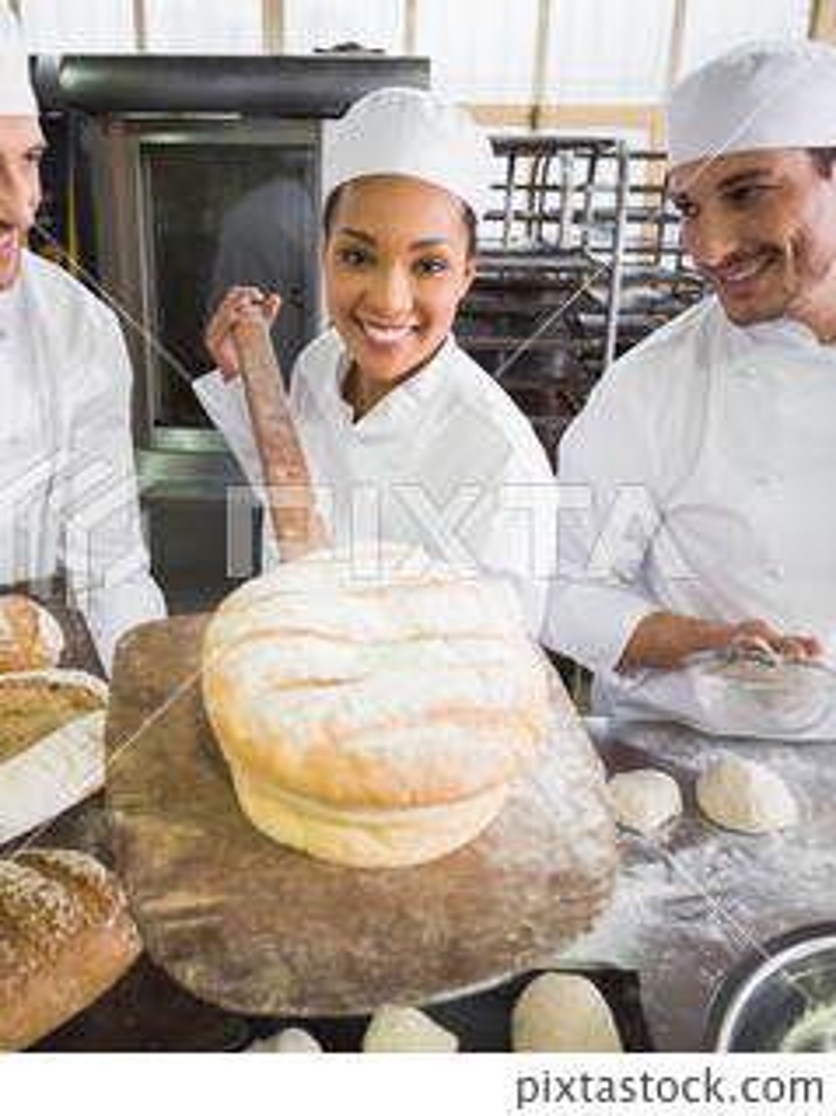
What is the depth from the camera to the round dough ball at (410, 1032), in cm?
60.3
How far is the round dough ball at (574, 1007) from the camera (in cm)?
62.4
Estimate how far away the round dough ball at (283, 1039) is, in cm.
60.1
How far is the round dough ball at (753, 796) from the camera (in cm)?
87.2
